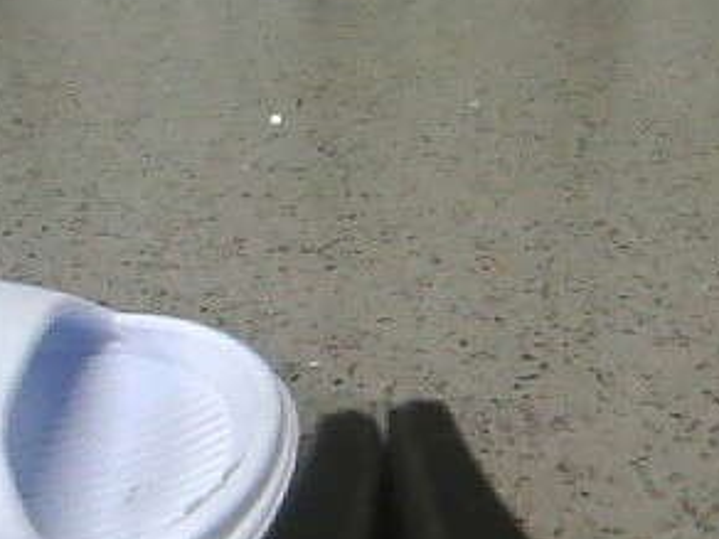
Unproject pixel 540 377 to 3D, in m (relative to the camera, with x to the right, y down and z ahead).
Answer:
(0.043, 0.026, 0.288)

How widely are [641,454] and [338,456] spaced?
0.172 metres

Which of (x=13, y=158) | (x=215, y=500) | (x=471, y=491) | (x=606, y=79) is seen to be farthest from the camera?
(x=606, y=79)

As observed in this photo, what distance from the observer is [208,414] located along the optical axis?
246mm

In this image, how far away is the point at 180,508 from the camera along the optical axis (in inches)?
8.68

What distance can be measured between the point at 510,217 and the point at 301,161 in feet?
0.273

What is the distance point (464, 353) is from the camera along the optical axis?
0.982ft

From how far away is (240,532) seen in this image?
0.214 metres

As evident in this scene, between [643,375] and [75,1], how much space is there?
0.411 m

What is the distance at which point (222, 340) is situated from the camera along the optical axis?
260 millimetres

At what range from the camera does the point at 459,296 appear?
12.72 inches

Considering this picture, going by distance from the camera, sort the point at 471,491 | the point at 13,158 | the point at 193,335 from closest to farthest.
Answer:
the point at 471,491, the point at 193,335, the point at 13,158

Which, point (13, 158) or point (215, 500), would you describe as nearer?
point (215, 500)

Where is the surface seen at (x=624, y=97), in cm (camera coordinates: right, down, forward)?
(9.8, -6.4, 44.2)

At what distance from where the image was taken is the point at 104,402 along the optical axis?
26.1 centimetres

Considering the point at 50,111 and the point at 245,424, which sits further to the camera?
the point at 50,111

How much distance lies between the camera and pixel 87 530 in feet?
0.735

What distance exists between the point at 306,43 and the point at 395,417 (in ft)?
1.391

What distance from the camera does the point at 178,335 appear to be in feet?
0.875

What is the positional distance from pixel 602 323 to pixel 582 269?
0.028 m

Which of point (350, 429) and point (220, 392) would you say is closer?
point (350, 429)

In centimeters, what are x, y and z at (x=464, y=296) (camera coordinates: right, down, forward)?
(2.8, 0.7, 32.3)

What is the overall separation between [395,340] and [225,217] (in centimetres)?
9.2
